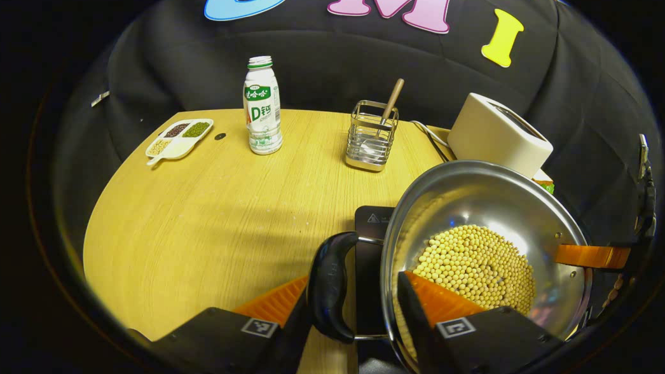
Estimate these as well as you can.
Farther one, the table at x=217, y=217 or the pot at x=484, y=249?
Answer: table
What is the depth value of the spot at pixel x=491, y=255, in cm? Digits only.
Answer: 17.0
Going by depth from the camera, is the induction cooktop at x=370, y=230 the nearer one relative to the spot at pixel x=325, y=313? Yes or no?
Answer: No.
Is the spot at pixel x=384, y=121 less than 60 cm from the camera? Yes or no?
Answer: Yes.
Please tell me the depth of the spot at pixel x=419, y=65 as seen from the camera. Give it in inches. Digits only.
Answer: 17.9
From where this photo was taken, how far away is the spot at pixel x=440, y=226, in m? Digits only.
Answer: 0.197
